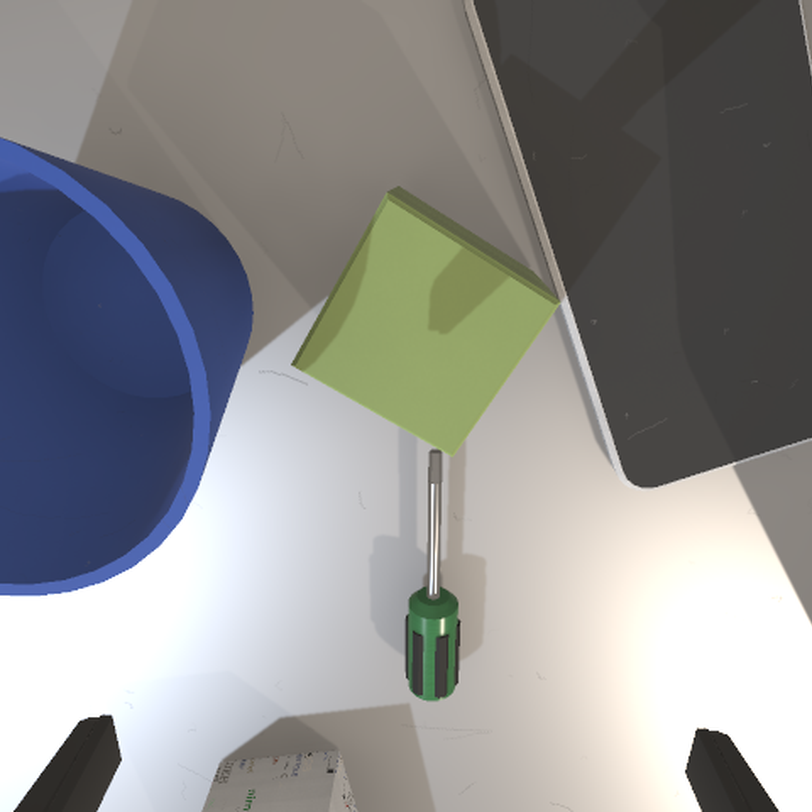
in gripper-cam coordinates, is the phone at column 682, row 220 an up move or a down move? up
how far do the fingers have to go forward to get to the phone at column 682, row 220 10.0 centimeters
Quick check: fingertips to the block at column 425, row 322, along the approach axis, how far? 6.5 centimeters
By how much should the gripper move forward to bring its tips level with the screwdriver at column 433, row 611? 9.1 centimeters
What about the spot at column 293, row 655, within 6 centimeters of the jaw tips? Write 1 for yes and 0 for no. 0
